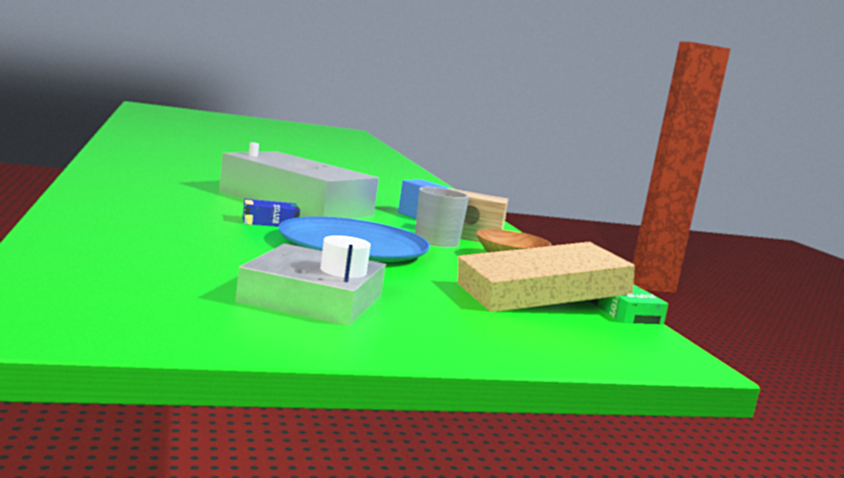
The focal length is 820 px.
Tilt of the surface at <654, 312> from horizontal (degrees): 90°
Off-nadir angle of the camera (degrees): 77°
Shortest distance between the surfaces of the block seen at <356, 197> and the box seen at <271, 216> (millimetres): 36 mm
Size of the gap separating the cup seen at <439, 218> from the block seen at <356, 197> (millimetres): 97 mm
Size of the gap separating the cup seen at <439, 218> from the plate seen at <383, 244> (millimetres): 21 mm
